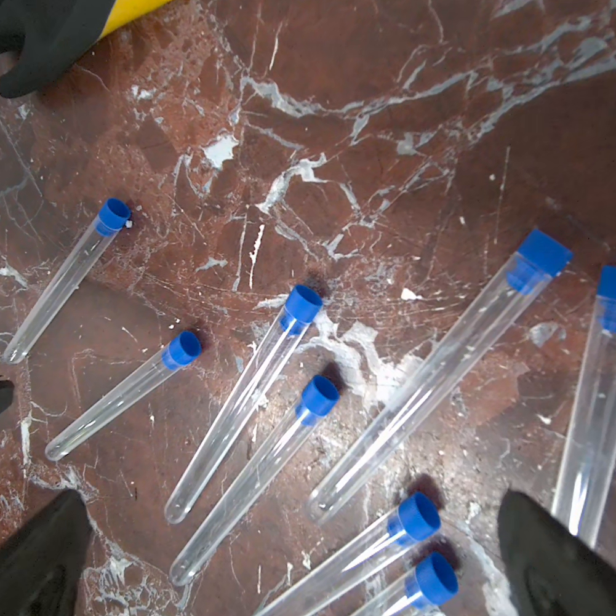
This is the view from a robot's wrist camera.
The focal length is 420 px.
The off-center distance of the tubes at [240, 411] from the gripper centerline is 2.8 cm to the left.
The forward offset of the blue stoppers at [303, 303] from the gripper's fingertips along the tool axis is 10.1 cm.
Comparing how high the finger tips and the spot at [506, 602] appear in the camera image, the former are higher.
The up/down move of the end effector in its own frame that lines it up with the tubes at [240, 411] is 7.6 cm down.
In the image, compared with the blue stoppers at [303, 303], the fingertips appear lower.
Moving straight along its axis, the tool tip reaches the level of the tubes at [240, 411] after 10.7 cm.
